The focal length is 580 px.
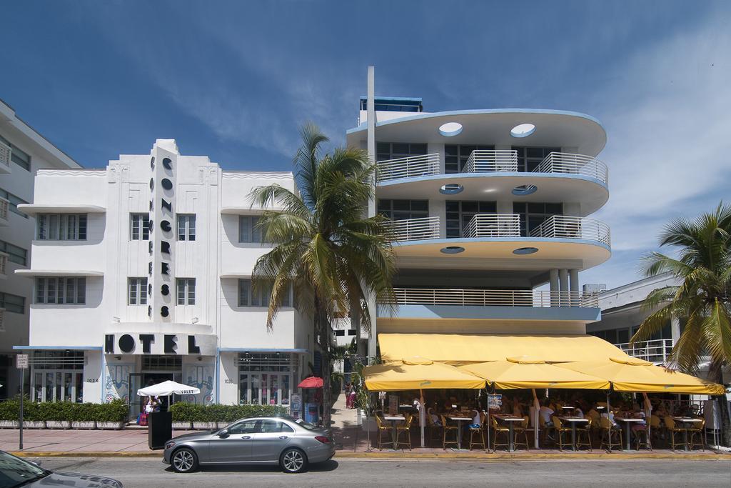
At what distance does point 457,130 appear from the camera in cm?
2769

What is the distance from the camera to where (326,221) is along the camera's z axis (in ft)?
61.8

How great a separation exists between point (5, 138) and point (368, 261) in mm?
23017

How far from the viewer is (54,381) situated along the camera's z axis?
77.2 feet

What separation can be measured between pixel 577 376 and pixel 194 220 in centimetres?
1615

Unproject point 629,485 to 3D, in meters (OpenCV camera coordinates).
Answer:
(5.88, 5.37, 12.94)

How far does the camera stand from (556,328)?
89.8ft

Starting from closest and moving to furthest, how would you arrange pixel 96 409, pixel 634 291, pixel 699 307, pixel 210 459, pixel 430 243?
pixel 210 459
pixel 699 307
pixel 96 409
pixel 430 243
pixel 634 291

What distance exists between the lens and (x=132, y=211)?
80.0ft

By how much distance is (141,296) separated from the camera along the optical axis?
24062mm

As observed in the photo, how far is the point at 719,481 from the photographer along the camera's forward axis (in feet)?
43.5

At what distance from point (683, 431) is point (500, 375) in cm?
647

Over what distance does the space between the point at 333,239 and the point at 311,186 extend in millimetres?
1881

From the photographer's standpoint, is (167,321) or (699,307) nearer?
(699,307)

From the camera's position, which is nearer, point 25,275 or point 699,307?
point 699,307

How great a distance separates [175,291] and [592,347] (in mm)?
17714

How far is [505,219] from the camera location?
27.8 m

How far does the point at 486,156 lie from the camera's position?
1135 inches

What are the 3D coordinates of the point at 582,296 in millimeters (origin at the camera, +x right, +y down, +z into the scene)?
(10303, 2504, 27578)

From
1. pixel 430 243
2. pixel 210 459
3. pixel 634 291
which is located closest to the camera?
pixel 210 459

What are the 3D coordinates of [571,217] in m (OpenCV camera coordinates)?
(9.45, -1.21, 26.69)

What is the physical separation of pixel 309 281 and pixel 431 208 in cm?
1186

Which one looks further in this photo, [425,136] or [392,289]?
[425,136]
